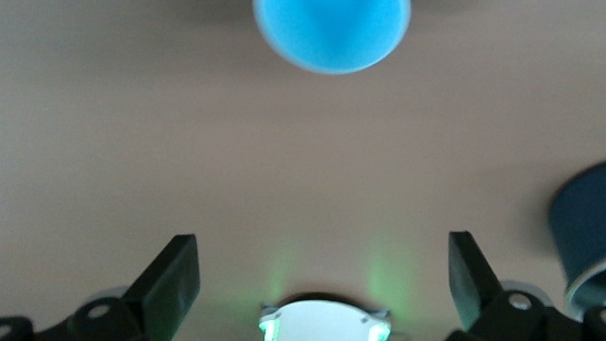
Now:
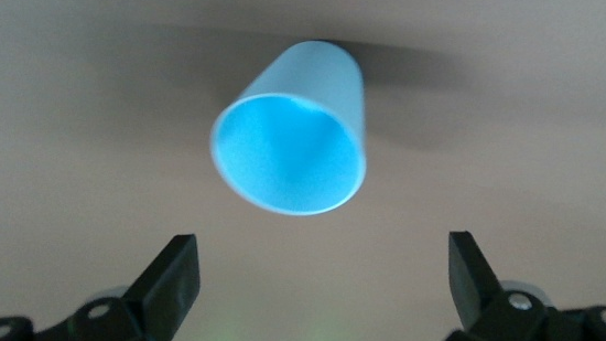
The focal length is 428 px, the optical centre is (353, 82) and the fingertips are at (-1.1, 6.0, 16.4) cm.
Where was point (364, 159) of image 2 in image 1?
[406, 0]
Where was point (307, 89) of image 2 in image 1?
out of view
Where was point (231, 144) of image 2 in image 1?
[277, 0]
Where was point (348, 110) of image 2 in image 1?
out of view
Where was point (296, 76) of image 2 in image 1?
out of view
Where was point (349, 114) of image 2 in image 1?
out of view
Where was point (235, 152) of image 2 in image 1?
[280, 10]
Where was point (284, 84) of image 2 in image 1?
out of view
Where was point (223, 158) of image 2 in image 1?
[268, 17]
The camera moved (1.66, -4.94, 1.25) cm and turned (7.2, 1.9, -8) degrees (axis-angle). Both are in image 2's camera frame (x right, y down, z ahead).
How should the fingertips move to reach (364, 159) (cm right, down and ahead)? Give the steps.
In image 1: (406, 0)
Lens distortion: small
With the camera's turn undone = (406, 0) rotated by (-7.2, -1.9, 8) degrees = (398, 62)
Parallax in y = 62 - 159 = -97 px
Pixels from centre = 62 - 82 = -20 px
Depth = (focal length * move down - pixels from centre * move ahead) / parallax = (428 * (-4.94) - (-20) * 1.25) / (-97) = (-2114.32 - (-25)) / (-97) = -2089.32 / (-97) = 21.5 cm
Right of the camera = (x - centre x) * depth / focal length = (364 - 353) * 21.5 / 428 = 0.6 cm
Down from the camera = (y - centre y) * depth / focal length = (159 - 82) * 21.5 / 428 = 3.9 cm
From the fingertips = (right, down, depth) - fingertips = (0.6, 3.9, 21.5) - (-1.1, 6.0, 16.4) = (1.7, -2.1, 5.1) cm
Is that point where the fingertips would close? no
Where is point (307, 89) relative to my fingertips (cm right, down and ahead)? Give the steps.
In image 1: out of view, so can't triangulate
Estimated depth: about 20.2 cm
Right of the camera = (x - centre x) * depth / focal length = (307 - 353) * 20.2 / 428 = -2.2 cm
Down from the camera = (y - centre y) * depth / focal length = (89 - 82) * 20.2 / 428 = 0.3 cm
From the fingertips = (right, down, depth) - fingertips = (-2.2, 0.3, 20.2) - (-1.1, 6.0, 16.4) = (-1.1, -5.7, 3.8) cm
Is that point where the fingertips would close? no
